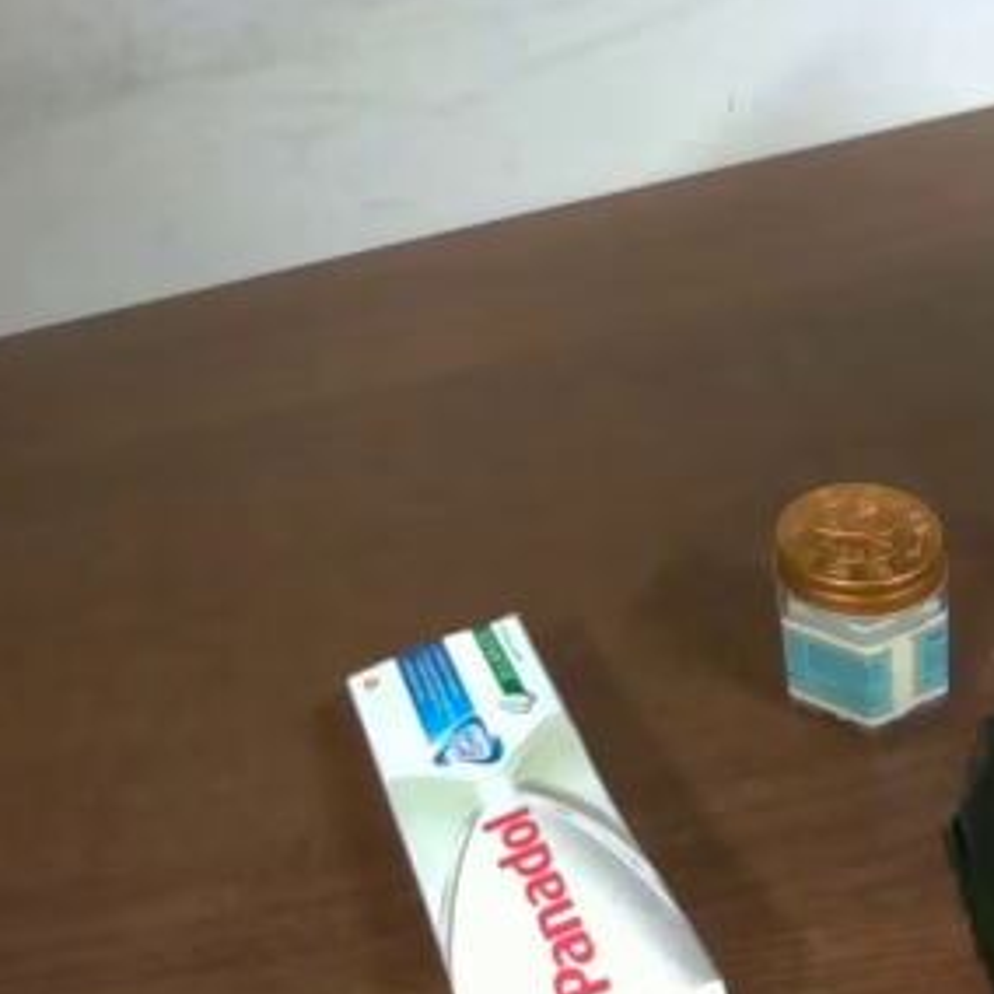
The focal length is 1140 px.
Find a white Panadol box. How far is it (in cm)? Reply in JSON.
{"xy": [561, 925], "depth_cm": 23.4}
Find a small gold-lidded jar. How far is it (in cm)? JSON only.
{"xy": [855, 533], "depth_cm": 27.8}
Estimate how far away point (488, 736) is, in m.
0.283
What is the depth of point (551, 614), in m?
0.357
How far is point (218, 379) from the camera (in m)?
0.549
